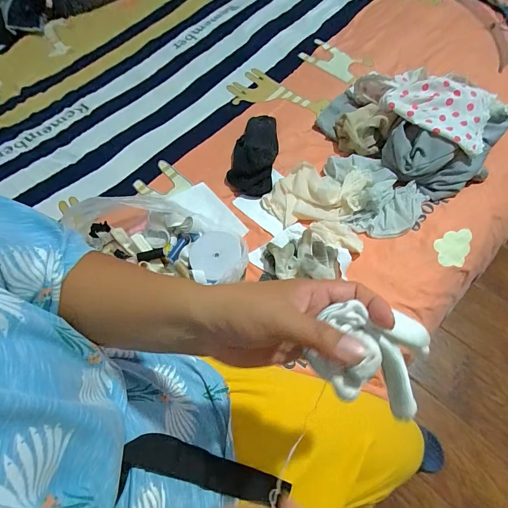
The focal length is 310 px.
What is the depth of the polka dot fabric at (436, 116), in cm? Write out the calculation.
Edges: (384, 93), (483, 148)
Physical size: about 23.3 cm
Size in pixels = sqrt((483 - 384)^2 + (148 - 93)^2) = 113 px
Distance = focal length * physical size / size in pixels = 310 * 23.3 / 113 = 63.9 cm
